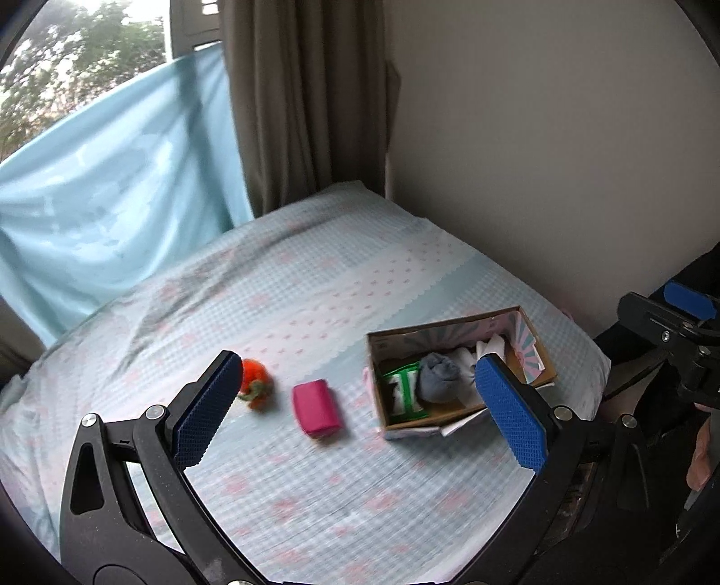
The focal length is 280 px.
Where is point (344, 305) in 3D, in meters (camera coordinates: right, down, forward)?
(-0.039, 0.061, 0.629)

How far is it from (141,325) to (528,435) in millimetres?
780

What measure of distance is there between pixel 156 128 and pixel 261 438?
0.922 metres

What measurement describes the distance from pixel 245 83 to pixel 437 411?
0.919 metres

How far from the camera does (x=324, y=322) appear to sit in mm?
596

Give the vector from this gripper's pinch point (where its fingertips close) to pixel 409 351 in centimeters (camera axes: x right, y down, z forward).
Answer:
(8.9, 9.8, 35.8)

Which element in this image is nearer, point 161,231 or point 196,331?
point 196,331

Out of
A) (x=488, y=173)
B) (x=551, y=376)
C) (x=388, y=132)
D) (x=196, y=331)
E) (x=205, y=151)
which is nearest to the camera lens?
(x=551, y=376)

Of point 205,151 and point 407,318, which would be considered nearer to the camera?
point 407,318

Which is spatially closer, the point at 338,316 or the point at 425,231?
the point at 338,316

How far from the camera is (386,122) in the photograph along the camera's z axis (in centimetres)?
88.0

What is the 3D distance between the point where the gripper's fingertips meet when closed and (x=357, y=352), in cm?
43.1

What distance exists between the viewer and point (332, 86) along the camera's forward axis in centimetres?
75.5

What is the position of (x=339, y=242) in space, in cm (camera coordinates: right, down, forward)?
(-6.3, -10.5, 78.5)

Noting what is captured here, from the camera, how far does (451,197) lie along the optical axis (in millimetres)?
829

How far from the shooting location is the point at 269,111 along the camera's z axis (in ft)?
2.130

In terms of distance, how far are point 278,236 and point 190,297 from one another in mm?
307

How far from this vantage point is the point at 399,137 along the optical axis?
0.876m

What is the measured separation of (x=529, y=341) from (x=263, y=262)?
2.177 ft

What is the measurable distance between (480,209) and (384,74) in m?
0.565

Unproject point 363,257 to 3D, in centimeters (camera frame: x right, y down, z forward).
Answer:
(0.5, -5.8, 74.4)

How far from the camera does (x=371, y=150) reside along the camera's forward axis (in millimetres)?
946

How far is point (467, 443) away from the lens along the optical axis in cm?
39.4

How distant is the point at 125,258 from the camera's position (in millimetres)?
725

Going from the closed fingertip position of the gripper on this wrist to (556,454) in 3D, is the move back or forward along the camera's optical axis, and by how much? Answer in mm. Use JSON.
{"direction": "back", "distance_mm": 84}

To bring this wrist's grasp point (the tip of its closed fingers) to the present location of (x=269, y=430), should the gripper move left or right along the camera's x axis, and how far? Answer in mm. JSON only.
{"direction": "left", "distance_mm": 164}

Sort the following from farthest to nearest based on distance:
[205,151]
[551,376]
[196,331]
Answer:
[205,151] > [196,331] > [551,376]
